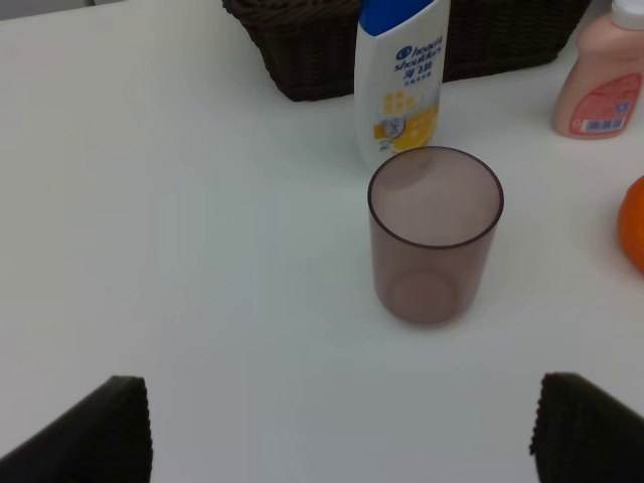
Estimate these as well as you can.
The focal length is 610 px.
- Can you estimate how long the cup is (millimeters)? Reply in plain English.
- The object referred to as the cup is roughly 110 millimeters long.
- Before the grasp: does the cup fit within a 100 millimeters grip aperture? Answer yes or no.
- Yes
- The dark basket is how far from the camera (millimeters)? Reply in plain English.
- From the look of it, the dark basket is 464 millimeters from the camera.
